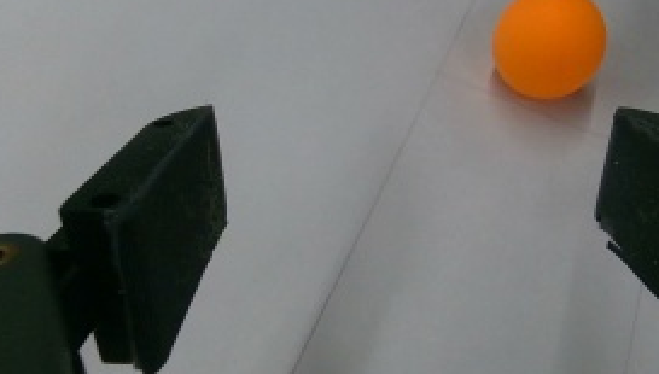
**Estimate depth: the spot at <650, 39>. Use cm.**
21.5

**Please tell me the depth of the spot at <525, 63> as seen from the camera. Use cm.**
17.9

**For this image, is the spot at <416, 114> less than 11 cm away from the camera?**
nope

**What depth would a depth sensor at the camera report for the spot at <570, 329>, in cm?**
15.8

